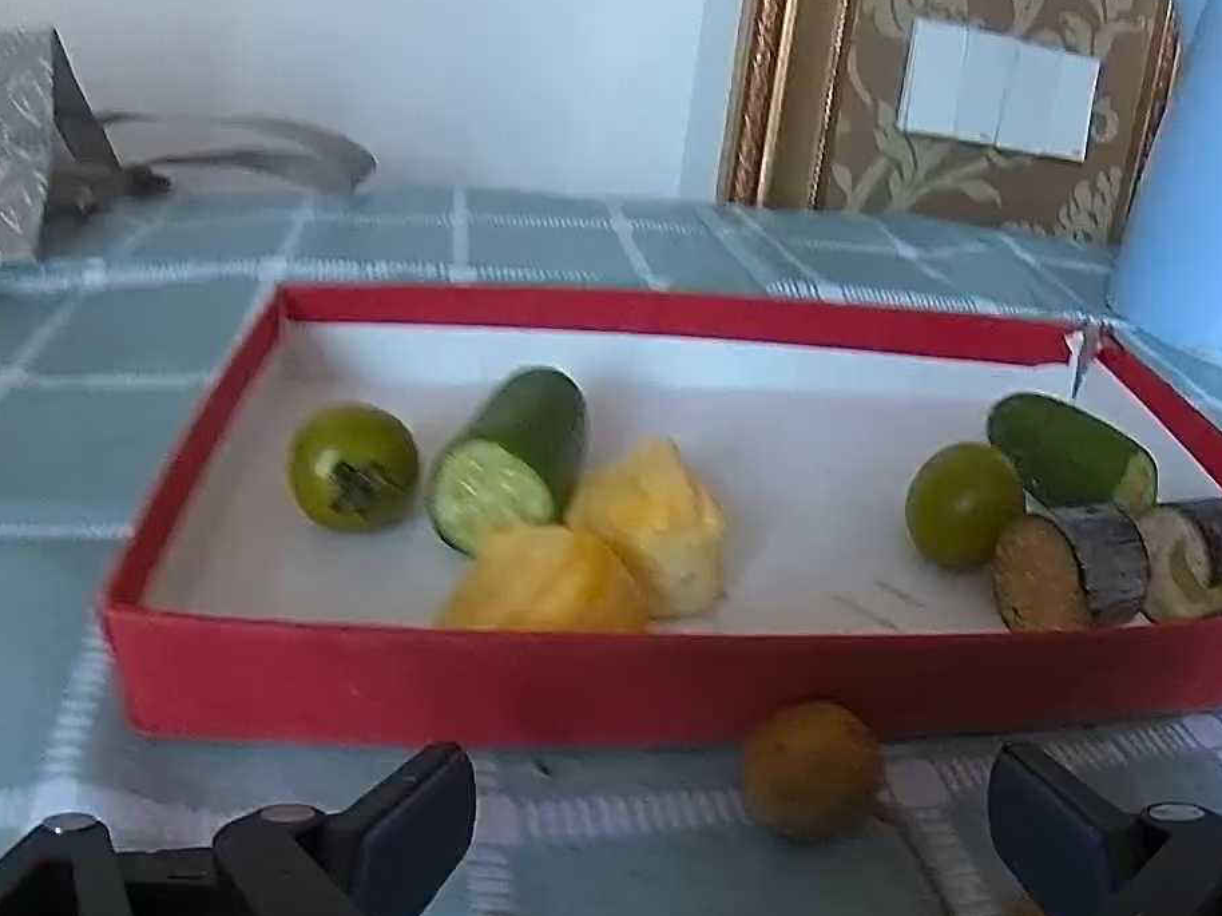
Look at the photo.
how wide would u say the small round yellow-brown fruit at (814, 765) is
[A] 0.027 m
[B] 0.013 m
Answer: [A]
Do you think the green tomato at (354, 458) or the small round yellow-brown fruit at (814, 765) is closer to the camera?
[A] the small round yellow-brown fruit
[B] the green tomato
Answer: [A]
